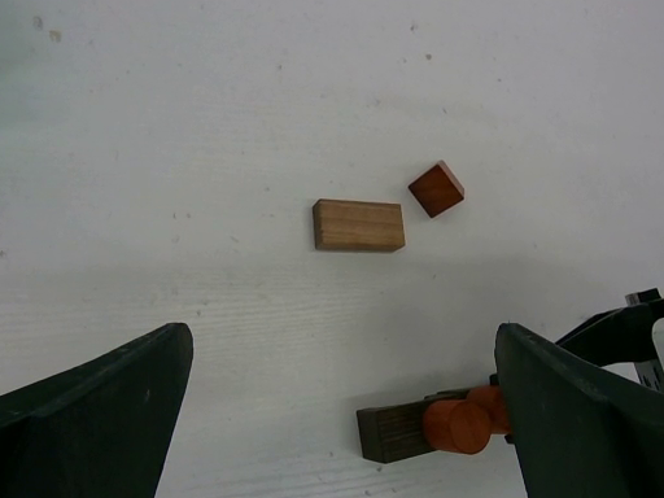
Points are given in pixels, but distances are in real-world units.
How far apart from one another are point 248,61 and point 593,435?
33.1 cm

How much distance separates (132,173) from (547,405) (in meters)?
0.269

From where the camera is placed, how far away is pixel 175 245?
30.1cm

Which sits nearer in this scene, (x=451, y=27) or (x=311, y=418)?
(x=311, y=418)

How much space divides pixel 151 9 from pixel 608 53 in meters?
0.459

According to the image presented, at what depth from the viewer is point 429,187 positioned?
14.27 inches

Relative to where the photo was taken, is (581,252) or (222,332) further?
(581,252)

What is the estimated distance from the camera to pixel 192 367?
285 millimetres

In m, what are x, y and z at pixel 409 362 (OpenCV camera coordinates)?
(0.052, 0.076, 0.334)

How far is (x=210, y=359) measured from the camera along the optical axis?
0.950ft

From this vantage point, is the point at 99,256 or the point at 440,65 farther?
the point at 440,65

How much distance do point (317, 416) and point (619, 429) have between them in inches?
9.62

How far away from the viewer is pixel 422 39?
1.399 ft

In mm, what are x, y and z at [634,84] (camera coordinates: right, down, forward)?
(330, -179, 534)

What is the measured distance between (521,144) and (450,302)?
0.175 metres

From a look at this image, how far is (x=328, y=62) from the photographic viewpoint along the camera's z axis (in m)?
0.381

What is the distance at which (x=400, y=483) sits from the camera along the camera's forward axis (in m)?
0.308

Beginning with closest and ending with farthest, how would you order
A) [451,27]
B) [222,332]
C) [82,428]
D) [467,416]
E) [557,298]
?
[82,428] → [467,416] → [222,332] → [557,298] → [451,27]

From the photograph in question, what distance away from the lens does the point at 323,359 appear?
31.3cm

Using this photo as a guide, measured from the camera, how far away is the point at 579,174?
46.0cm

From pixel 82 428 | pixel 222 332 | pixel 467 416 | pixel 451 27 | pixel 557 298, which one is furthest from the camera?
pixel 451 27

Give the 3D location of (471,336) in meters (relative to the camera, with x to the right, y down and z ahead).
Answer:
(0.102, 0.064, 0.360)

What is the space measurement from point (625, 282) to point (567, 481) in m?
0.417
